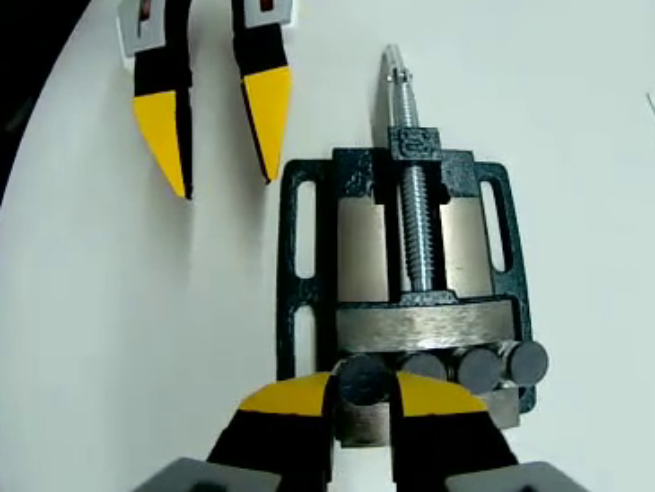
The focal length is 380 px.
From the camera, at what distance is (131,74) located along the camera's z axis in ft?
0.82

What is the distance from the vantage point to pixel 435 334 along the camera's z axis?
15.4 cm

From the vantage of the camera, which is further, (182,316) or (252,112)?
(182,316)

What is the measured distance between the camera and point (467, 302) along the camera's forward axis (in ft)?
0.52

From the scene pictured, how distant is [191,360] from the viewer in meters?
0.19

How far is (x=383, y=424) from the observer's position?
0.14 meters

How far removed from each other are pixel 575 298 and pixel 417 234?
119 millimetres

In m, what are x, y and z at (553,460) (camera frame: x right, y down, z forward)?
(0.128, 0.134, 0.171)

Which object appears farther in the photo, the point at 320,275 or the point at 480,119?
the point at 480,119

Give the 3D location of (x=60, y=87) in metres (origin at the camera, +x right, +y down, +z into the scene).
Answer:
(-0.240, -0.127, 0.251)

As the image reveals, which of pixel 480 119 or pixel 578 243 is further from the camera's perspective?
pixel 480 119

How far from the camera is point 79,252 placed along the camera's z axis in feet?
0.69

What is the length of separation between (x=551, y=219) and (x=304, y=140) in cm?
16.7

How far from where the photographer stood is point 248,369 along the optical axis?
19.2 centimetres

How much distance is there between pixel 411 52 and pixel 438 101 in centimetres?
4.8

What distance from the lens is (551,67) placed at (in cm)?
24.8

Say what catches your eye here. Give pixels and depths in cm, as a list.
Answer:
- vise [401,246]: 17.9 cm
- white table [106,293]: 20.3 cm
- end rubber stopper [359,377]: 12.4 cm

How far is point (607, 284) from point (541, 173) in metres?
0.09
